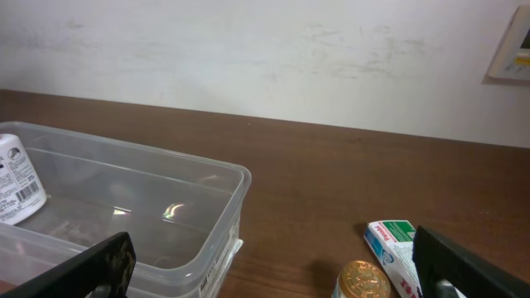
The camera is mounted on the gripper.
### Say how far the tool tip is from the container at pixel (164, 194). (in inches)
Distance is 9.5 in.

### do i go right to grab the gold-capped jar at pixel (363, 282)? True or false?
true

### Where is the gold-capped jar at pixel (363, 282) vertically relative to where my hand is pointing, in the wrist camera image? (in inches)
Just 4.8 in down.

### how far forward must the claw go to be level with the gold-capped jar at pixel (363, 282)
(in inches)
Around 3.2 in to go.

